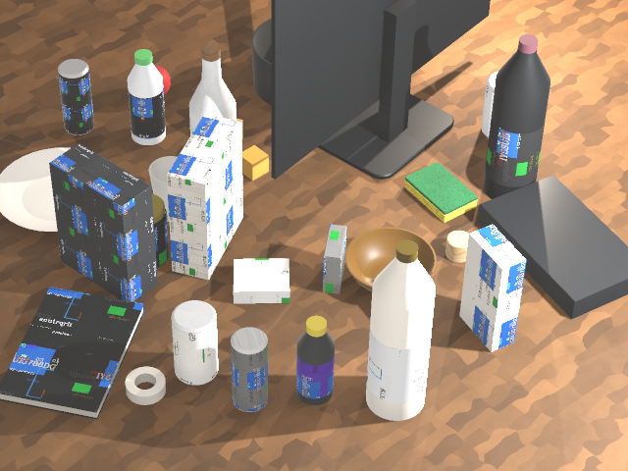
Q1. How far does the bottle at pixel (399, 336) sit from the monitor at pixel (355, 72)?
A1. About 0.59 m

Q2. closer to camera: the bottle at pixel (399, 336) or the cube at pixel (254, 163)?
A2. The bottle

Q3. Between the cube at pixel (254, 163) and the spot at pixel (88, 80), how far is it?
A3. About 0.32 m

